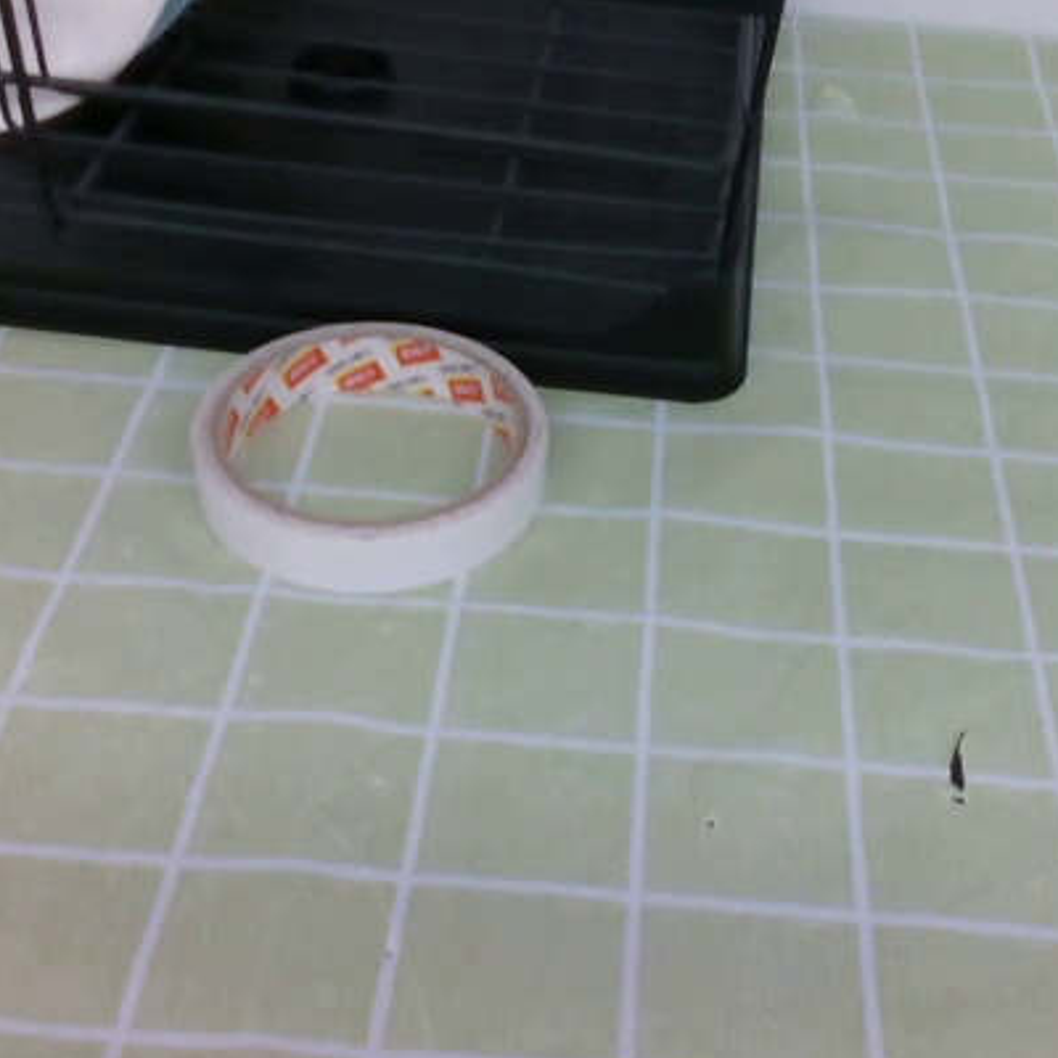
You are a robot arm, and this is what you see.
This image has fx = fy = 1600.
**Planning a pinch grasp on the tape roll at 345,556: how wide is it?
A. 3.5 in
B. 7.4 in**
A

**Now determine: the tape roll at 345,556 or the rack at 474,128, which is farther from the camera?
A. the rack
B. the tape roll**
A

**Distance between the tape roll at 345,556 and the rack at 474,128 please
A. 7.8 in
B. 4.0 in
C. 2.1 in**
A

